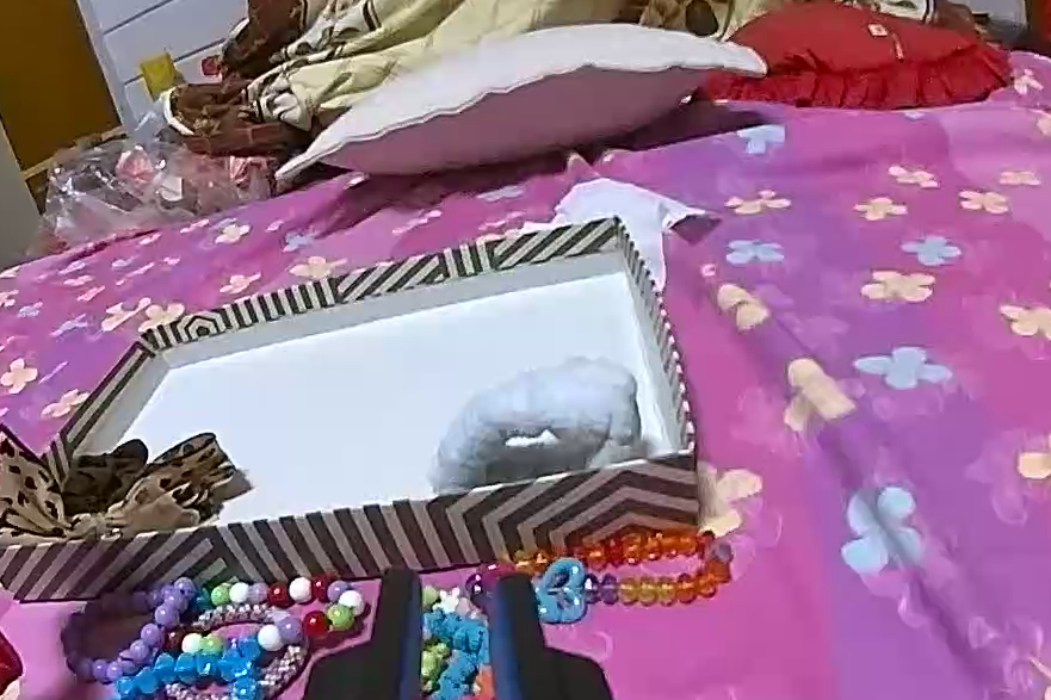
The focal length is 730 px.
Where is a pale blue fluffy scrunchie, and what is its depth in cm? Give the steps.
Location: (572, 414)
Endpoints: (442, 439), (637, 403)
Size in the image = sqrt((637 - 442)^2 + (439 - 403)^2) = 198 px
True size: about 7.0 cm
Distance from the camera = focal length * true size / size in the image = 730 * 7.0 / 198 = 25.8 cm
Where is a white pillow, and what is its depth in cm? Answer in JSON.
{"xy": [566, 86], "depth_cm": 56.6}
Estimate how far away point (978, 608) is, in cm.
16.5
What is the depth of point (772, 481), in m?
0.257
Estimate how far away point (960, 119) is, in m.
0.439
